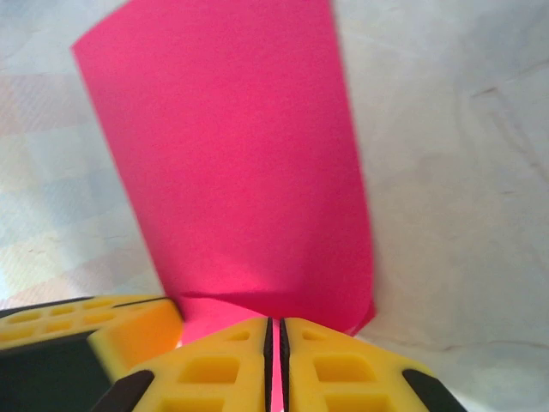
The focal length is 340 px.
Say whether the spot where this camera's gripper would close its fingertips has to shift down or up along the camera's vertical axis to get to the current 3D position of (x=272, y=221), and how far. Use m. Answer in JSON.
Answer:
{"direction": "up", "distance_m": 0.031}

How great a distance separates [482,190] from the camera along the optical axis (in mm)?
66

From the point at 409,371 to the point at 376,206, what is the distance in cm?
3.5

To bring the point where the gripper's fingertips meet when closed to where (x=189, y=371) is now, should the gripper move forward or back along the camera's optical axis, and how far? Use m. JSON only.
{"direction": "back", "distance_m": 0.025}

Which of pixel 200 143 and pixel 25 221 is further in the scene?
pixel 25 221

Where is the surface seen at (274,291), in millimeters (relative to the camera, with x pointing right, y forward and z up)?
(1, 107, -27)

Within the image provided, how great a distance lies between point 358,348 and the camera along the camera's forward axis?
2.76 inches

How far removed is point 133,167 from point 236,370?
9.1 centimetres

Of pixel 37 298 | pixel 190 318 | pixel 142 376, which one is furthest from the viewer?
pixel 37 298

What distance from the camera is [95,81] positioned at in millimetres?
125

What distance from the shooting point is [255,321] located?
0.085 m

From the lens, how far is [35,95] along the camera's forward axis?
6.11 inches

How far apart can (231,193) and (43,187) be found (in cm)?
13.7

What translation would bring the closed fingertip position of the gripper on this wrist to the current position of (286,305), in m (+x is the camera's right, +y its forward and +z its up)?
(0.004, 0.013, 0.004)

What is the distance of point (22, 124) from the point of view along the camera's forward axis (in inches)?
6.79

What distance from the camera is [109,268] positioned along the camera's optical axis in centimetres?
16.8

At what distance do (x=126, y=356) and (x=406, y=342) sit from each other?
0.086 metres

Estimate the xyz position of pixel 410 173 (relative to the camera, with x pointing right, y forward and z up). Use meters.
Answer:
(0.030, 0.073, 0.007)

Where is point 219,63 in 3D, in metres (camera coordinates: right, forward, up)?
(-0.014, 0.092, 0.039)

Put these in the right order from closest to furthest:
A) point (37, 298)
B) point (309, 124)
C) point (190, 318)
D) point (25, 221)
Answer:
point (309, 124), point (190, 318), point (25, 221), point (37, 298)

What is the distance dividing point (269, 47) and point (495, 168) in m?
0.056

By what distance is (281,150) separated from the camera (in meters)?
0.089

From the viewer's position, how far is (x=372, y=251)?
83mm

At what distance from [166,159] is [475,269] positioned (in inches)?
3.80

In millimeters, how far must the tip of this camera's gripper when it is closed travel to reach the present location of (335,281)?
22

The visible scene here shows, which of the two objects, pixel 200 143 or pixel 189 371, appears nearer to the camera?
pixel 189 371
